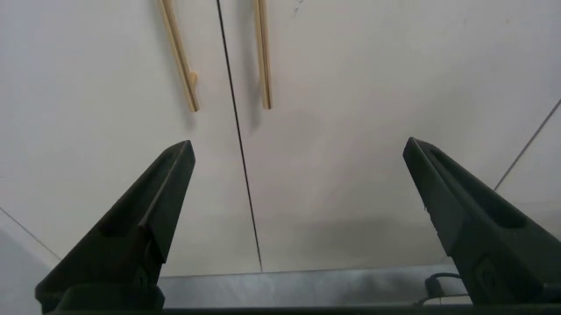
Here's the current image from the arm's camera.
### What's the distance from my viewpoint to the spot at pixel 66,128? I need it in centimeters. Answer in JSON.
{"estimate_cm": 31.7}

### the camera and the spot at pixel 139,48 less than 11 cm apart? Answer in JSON.
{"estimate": false}

### Of the spot at pixel 261,38 and the spot at pixel 81,139, which lies nearer to the camera? Answer in JSON.
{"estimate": "spot at pixel 261,38"}

### What depth does the camera see the spot at pixel 287,181 at? I need it in centimeters. Answer in JSON.
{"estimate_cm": 40.9}

### Which of these is closer to the viewer: the spot at pixel 484,154 or the spot at pixel 187,220? Answer in JSON.
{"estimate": "spot at pixel 484,154"}

### How far is it from the spot at pixel 139,48 over to the spot at pixel 261,38? I need it in centimeters. Answer in JSON.
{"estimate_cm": 11.3}

### Compute the norm of the vector from the spot at pixel 484,154 to the spot at pixel 81,139. I need it in centimeters. Answer in JSON.
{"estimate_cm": 52.6}

